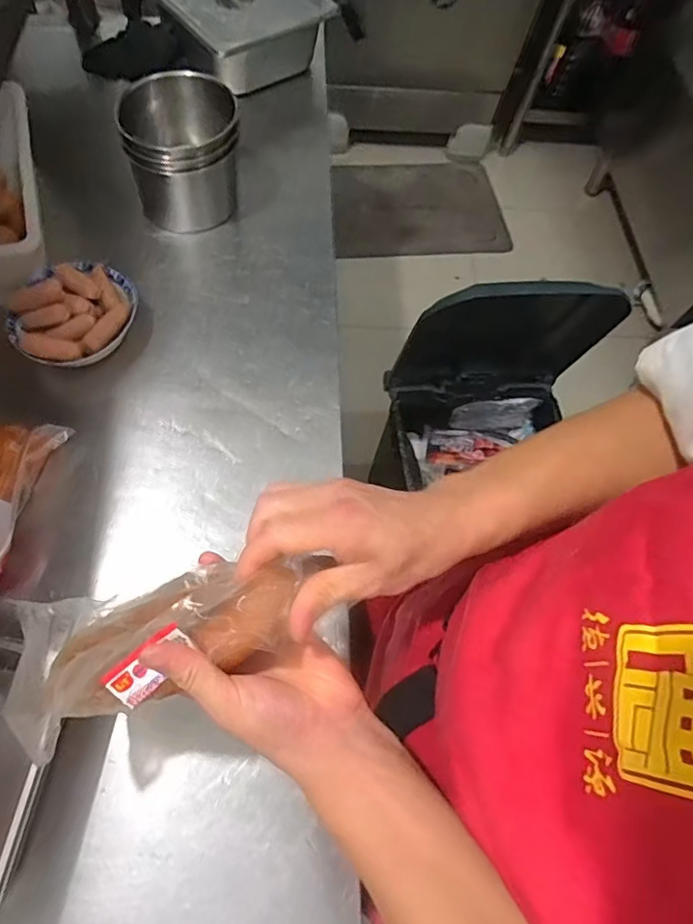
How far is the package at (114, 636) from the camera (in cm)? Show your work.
Endpoints: (5, 720), (327, 558)
Physical size ≈ 25.3 cm
Size in the image = √((327 - 5)² + (720 - 558)²) = 360 px
Focal length ≈ 540 px
Distance = focal length · physical size / size in the image = 540 · 25.3 / 360 = 38.0 cm
